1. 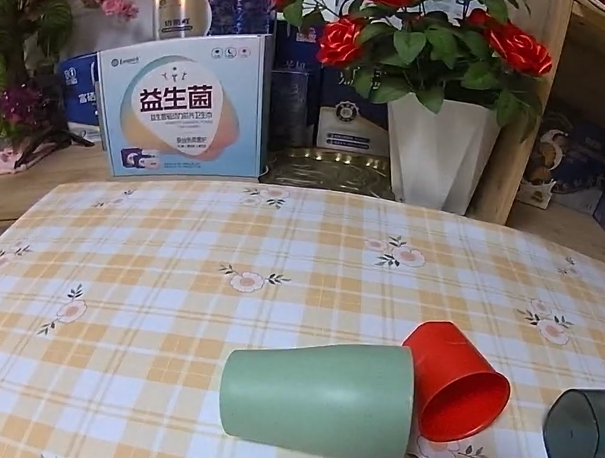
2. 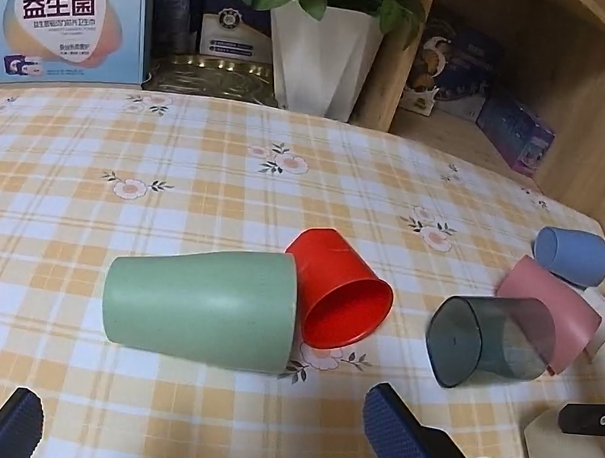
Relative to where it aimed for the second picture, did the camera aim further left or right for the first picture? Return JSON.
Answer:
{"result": "left"}
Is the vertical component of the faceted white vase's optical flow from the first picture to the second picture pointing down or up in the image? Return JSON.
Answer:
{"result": "up"}
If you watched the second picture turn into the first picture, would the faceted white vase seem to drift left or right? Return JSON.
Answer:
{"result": "right"}
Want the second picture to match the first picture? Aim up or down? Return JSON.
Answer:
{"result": "up"}
